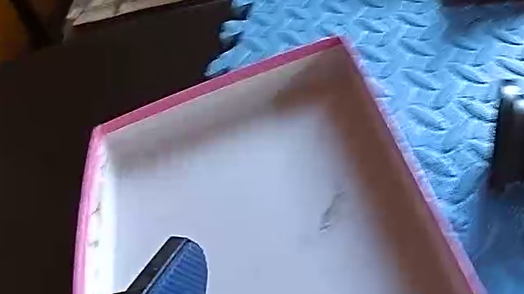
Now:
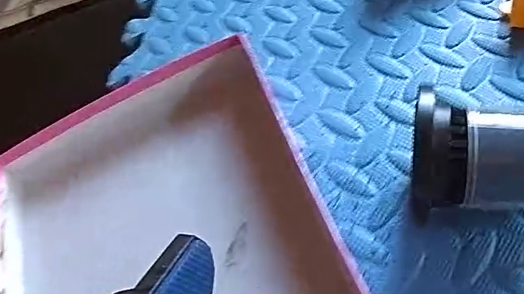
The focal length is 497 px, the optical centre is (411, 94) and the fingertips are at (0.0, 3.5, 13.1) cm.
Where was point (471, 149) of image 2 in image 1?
out of view
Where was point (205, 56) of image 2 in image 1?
[307, 53]
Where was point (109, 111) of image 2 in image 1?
[214, 93]
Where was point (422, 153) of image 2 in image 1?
[502, 134]
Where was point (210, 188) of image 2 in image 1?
[307, 164]
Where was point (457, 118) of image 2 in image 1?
out of view
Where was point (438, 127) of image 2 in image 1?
[517, 112]
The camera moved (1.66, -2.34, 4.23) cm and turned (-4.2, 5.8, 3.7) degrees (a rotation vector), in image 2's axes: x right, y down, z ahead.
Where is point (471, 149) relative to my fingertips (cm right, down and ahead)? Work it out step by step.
Match in image 1: out of view, so can't triangulate
Depth ~ 18.2 cm
Right of the camera = (x - centre x) * depth / focal length = (471 - 411) * 18.2 / 497 = 2.2 cm
Down from the camera = (y - centre y) * depth / focal length = (149 - 94) * 18.2 / 497 = 2.0 cm
From the fingertips = (right, down, depth) - fingertips = (2.2, 2.0, 18.2) - (0.0, 3.5, 13.1) = (2.2, -1.5, 5.1) cm
Between the fingers? no
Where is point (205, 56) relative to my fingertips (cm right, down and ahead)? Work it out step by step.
Match in image 1: (307, 53)
Lens distortion: too large to triangulate
Depth ~ 26.2 cm
Right of the camera ~ -11.6 cm
Down from the camera ~ -2.1 cm
From the fingertips = (right, down, depth) - fingertips = (-11.6, -2.1, 26.2) - (0.0, 3.5, 13.1) = (-11.6, -5.6, 13.1) cm
Between the fingers? no
